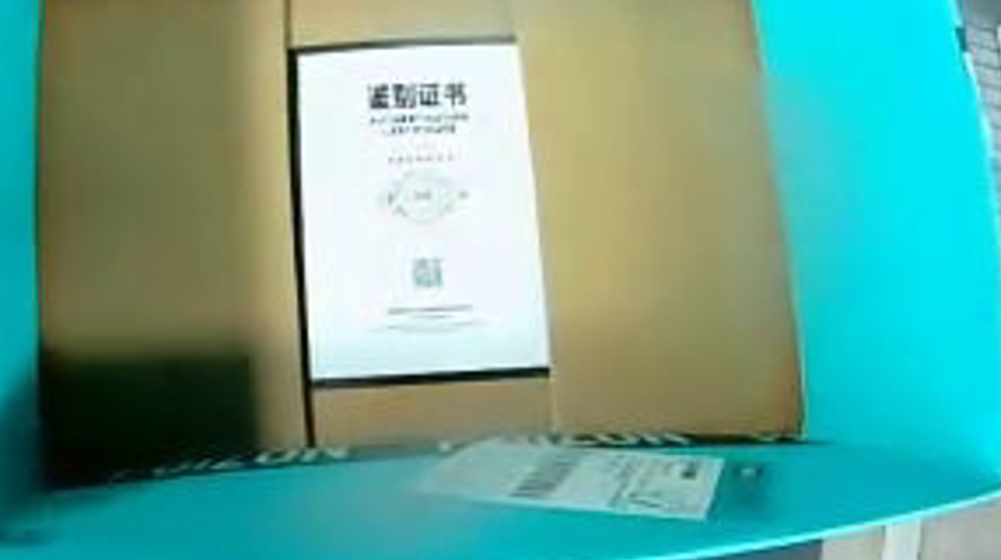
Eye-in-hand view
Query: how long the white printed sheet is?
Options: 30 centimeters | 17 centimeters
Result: 17 centimeters
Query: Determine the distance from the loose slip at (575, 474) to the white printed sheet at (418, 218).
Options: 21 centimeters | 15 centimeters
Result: 15 centimeters
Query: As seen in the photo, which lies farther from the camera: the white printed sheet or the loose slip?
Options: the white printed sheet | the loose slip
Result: the white printed sheet
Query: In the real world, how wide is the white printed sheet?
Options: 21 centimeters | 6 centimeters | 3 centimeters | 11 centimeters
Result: 11 centimeters
